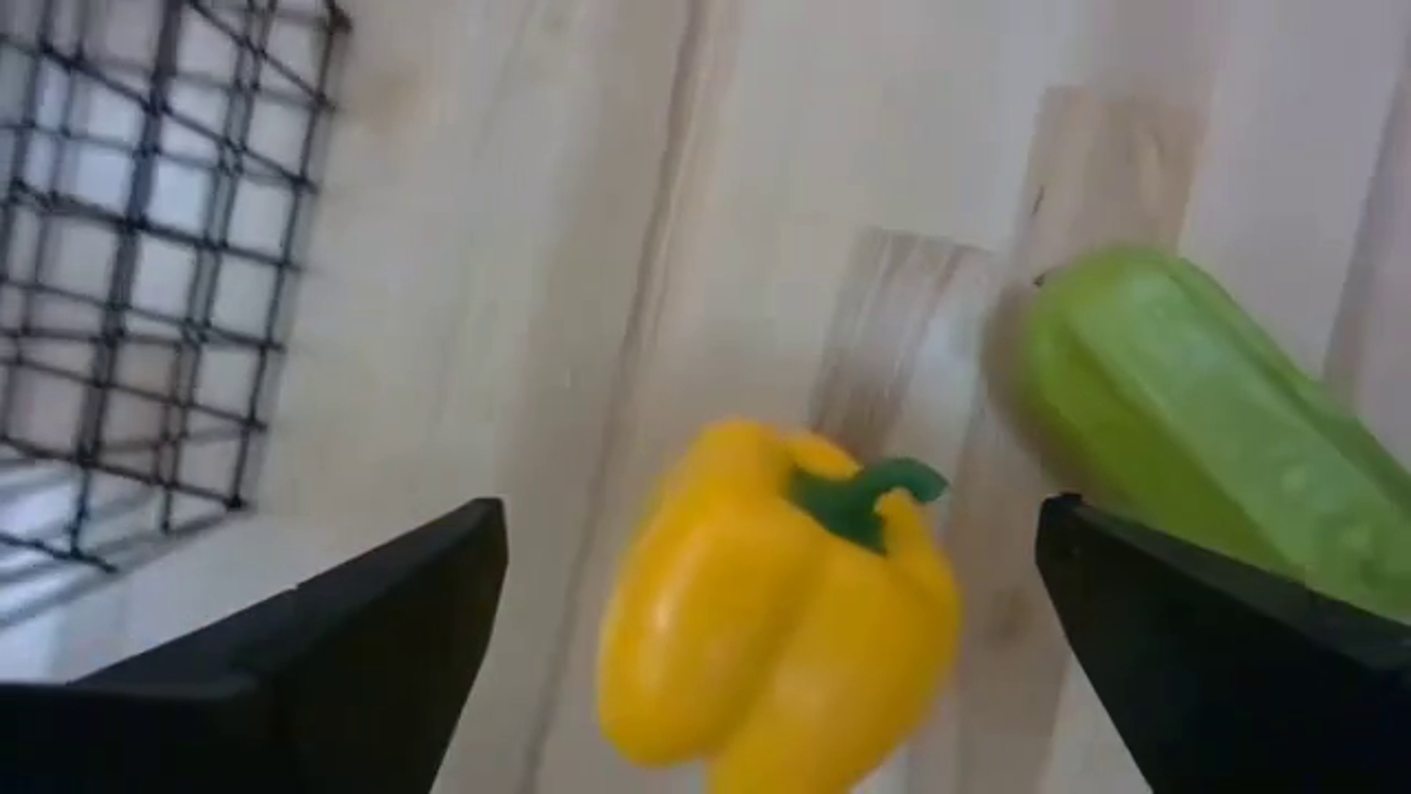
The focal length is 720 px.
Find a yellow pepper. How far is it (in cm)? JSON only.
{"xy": [781, 620], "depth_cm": 14.0}
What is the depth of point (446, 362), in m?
0.215
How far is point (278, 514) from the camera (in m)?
0.220
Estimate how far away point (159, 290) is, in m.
0.221
